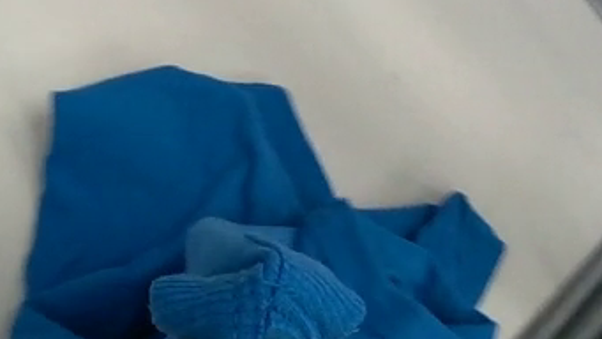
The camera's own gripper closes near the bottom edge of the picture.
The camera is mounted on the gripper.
the fabric @ 143,161 along-axis distance ahead of gripper: 182 mm.
the fabric @ 143,161 left-right relation to gripper: Left.
